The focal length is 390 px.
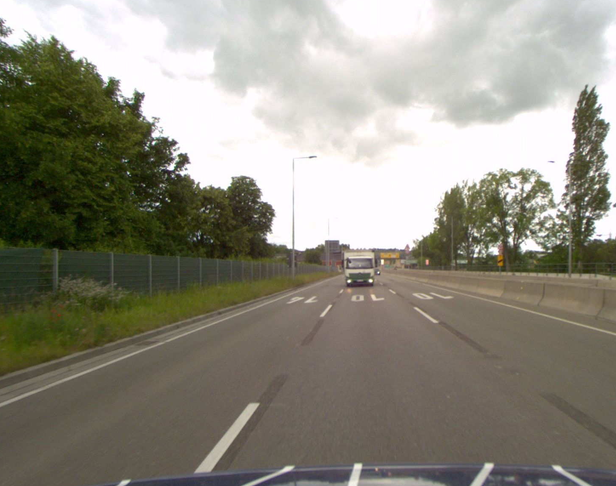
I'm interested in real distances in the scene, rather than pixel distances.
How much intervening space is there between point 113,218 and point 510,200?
180 ft

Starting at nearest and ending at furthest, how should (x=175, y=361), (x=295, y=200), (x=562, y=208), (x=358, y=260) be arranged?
(x=175, y=361), (x=358, y=260), (x=295, y=200), (x=562, y=208)

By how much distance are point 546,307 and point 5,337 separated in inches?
559

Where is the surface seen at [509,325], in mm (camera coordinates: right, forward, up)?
(5350, 9490, -2192)

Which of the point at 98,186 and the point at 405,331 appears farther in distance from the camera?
the point at 98,186

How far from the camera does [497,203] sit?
5747 cm

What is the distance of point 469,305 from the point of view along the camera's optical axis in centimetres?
1443

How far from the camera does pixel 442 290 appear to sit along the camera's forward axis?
23.9 m

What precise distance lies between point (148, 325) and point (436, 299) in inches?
475

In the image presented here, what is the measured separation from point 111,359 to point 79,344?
25.4 inches

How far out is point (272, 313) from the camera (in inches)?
595

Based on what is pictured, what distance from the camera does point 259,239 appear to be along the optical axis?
171 feet

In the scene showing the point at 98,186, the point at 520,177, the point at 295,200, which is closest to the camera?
the point at 98,186

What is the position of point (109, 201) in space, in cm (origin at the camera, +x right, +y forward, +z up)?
(-993, 2163, 203)

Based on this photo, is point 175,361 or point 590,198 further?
point 590,198

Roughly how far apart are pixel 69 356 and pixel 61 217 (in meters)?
12.7

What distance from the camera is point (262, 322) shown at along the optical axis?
12.5 m

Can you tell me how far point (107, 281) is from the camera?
1445 centimetres

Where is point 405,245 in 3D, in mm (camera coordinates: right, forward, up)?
(13077, 49759, -354)

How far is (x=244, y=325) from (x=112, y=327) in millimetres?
3487

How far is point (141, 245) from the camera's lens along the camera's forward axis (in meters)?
23.3

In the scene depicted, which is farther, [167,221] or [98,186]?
[167,221]

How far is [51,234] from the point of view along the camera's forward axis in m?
19.2
